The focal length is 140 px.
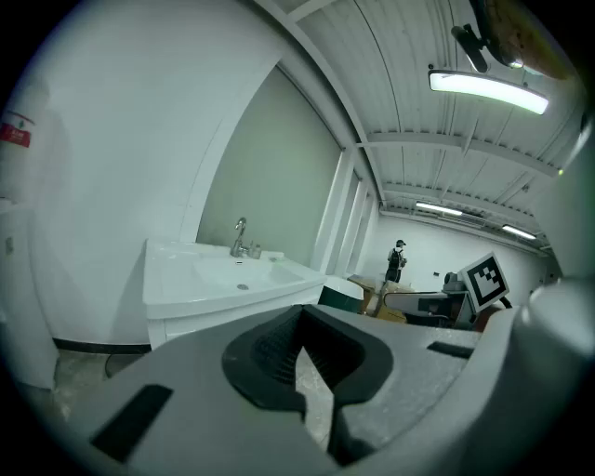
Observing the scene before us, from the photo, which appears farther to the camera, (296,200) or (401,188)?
(401,188)

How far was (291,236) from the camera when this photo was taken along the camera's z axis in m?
1.615

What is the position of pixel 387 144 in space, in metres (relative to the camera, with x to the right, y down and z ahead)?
(1.395, -1.478, 1.766)

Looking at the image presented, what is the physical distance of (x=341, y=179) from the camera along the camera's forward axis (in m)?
2.028

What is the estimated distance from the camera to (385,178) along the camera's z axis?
306.4 cm

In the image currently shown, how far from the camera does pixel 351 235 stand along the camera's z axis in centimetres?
287.2

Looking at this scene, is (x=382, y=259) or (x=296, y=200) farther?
(x=382, y=259)

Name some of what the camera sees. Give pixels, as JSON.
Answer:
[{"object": "person", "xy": [398, 262]}]

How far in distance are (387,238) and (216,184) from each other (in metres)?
5.011

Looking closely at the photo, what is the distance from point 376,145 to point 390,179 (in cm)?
159.0

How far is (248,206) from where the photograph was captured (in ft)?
3.604

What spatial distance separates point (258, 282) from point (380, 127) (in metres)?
2.711

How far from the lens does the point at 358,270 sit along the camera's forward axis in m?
3.846

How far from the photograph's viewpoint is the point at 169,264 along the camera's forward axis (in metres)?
0.452

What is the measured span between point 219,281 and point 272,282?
15.02 inches

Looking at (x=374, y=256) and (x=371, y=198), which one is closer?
(x=371, y=198)

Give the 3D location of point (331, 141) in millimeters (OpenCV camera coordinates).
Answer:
(478, -1418, 1809)

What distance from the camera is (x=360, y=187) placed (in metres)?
2.912
